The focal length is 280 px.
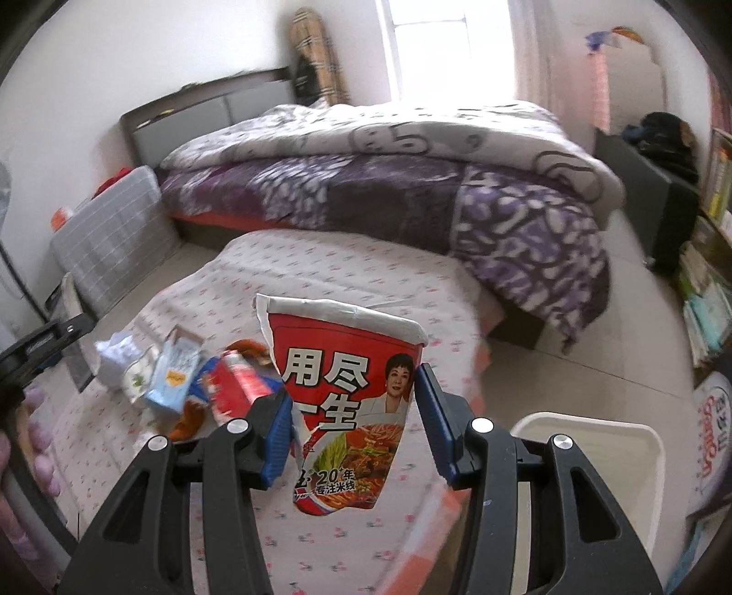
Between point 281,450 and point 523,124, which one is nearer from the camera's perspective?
point 281,450

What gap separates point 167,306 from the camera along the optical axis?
1.490 ft

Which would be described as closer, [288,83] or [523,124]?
[523,124]

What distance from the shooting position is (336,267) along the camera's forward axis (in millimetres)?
442

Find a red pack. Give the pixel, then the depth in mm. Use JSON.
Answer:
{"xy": [238, 385], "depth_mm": 224}

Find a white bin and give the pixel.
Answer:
(595, 462)

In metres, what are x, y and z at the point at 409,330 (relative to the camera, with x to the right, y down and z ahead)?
(0.019, 0.011, 0.111)

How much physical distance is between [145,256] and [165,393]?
1.277m

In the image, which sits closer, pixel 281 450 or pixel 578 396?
pixel 281 450

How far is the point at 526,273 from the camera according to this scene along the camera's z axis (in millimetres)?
385

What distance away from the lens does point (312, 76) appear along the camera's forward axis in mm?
1827

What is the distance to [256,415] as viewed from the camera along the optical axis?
84mm

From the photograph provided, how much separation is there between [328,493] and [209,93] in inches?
89.50

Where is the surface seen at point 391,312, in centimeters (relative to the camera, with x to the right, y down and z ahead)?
(3.9, 1.2, 35.9)

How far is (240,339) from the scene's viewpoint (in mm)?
371

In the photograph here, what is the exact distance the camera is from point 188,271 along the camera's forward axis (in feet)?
3.637

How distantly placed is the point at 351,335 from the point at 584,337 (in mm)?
747

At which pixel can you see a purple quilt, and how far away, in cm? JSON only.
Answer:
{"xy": [412, 183], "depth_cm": 46.4}

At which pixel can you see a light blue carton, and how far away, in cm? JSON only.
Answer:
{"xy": [172, 378], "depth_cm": 29.2}

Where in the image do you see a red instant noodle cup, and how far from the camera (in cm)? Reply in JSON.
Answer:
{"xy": [346, 403], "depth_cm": 10.3}

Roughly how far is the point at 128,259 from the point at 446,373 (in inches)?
59.33

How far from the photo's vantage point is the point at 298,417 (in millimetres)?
100
